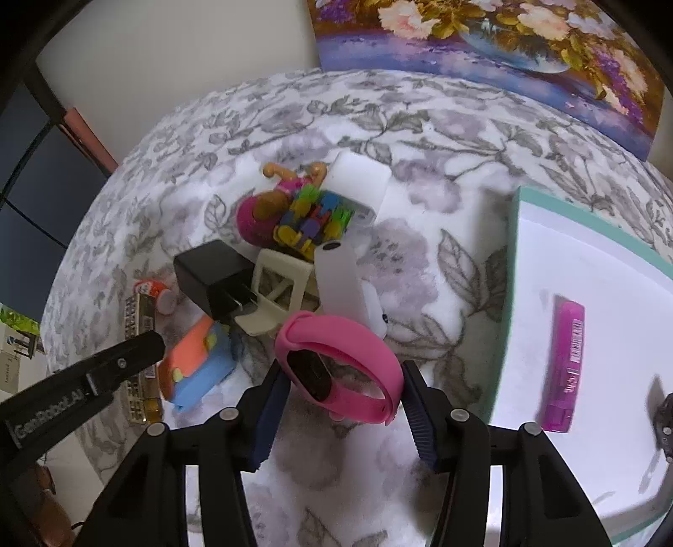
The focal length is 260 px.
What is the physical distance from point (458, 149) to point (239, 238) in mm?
205

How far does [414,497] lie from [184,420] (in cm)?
16.1

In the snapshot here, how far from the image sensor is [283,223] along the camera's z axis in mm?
146

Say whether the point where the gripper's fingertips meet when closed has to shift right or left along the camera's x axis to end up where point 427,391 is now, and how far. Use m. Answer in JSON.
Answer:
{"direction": "right", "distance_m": 0.031}

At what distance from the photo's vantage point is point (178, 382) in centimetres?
13.8

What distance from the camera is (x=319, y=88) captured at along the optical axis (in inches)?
11.07

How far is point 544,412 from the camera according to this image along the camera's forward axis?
0.335 feet

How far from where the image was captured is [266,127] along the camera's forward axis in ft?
0.852

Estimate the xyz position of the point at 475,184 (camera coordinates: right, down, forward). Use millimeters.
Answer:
(105, -87, 168)

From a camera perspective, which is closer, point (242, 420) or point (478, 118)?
point (242, 420)

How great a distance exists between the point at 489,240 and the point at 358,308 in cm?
11.1

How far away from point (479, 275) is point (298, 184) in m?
0.138

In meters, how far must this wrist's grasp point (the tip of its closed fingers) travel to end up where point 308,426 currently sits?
0.042

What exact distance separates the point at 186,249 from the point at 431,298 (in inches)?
8.24

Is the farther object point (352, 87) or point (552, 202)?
point (352, 87)

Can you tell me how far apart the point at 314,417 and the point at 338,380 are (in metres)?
0.026

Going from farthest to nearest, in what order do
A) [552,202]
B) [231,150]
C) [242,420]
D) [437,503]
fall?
1. [231,150]
2. [552,202]
3. [437,503]
4. [242,420]

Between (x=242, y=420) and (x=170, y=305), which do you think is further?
(x=170, y=305)

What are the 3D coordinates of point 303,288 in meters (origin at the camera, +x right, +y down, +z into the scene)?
(-0.018, -0.004, 0.121)

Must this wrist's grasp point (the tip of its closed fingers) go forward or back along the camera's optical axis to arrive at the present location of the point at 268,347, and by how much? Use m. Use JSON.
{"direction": "forward", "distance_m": 0.026}

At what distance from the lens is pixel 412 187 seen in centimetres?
17.9

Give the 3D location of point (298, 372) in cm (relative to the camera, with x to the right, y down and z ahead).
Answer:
(-1.7, 3.1, 10.3)

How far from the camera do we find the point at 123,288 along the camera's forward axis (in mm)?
212

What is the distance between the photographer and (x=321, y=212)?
14.3 centimetres

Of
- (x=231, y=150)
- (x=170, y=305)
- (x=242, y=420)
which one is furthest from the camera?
(x=231, y=150)

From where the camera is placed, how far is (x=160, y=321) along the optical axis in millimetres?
182

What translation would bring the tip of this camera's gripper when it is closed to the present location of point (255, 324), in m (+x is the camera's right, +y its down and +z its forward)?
(-0.047, -0.022, 0.003)
